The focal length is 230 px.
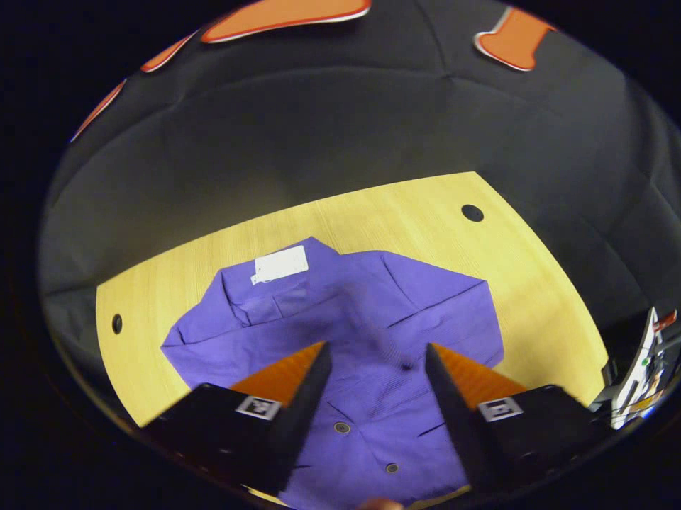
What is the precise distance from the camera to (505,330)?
284 millimetres

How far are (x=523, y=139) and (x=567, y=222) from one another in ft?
0.949

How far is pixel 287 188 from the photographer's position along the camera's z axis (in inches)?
15.53

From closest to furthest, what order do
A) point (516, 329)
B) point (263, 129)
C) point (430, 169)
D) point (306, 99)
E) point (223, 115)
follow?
point (223, 115)
point (306, 99)
point (263, 129)
point (516, 329)
point (430, 169)

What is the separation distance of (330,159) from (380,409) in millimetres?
438

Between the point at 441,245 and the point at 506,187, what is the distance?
345mm

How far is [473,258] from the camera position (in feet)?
1.229

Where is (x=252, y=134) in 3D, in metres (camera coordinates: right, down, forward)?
(-0.124, -0.179, 0.245)

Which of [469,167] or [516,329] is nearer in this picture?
[516,329]

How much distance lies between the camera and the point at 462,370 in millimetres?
97

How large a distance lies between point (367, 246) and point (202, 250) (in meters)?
0.354

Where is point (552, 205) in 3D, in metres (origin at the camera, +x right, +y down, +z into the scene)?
(0.552, -0.161, 0.391)

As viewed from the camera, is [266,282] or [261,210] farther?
[261,210]

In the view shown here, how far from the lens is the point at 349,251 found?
404 mm

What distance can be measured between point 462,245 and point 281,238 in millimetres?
352

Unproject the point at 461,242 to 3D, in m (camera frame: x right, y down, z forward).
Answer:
(0.236, -0.029, 0.399)

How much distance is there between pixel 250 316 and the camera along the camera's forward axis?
13.25 inches

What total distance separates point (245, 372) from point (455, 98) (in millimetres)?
588

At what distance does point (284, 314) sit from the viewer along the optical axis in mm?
336

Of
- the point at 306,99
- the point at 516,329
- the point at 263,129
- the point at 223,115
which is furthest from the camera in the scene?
the point at 516,329

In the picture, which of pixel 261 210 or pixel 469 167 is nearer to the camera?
pixel 261 210

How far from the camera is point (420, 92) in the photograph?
23.2 cm

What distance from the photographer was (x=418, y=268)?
0.365 m
